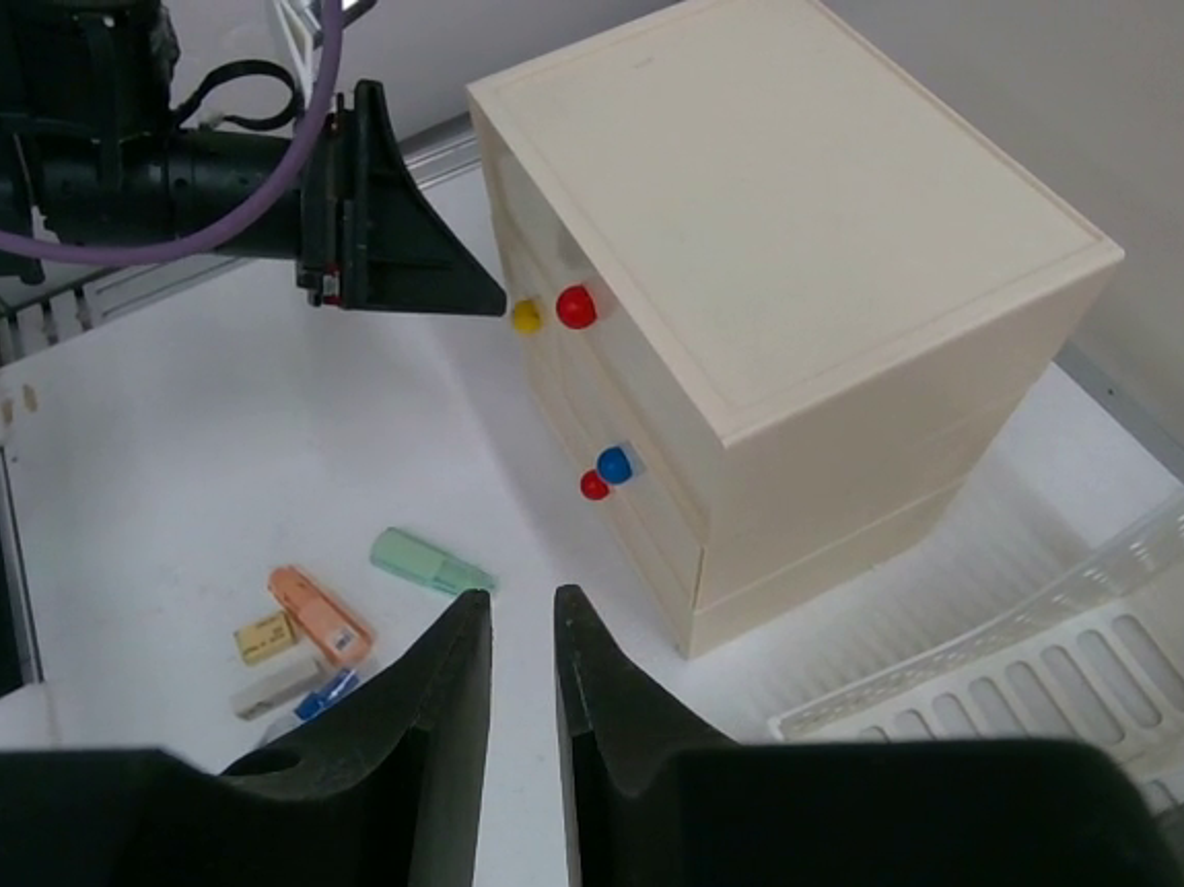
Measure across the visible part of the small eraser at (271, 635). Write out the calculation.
Real size ≈ 3.6 cm
Endpoints: (240, 650), (294, 625)
Apparent size = √((294 - 240)² + (650 - 625)²) = 60 px
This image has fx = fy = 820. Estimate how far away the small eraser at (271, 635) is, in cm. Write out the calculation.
Depth = focal length × real size / apparent size = 820 × 3.6 / 60 = 49.2 cm
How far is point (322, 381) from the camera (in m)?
0.61
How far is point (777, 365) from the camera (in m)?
0.28
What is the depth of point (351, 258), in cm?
35.9
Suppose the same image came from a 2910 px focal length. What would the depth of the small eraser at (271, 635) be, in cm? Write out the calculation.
Depth = focal length × real size / apparent size = 2910 × 3.6 / 60 = 174.6 cm
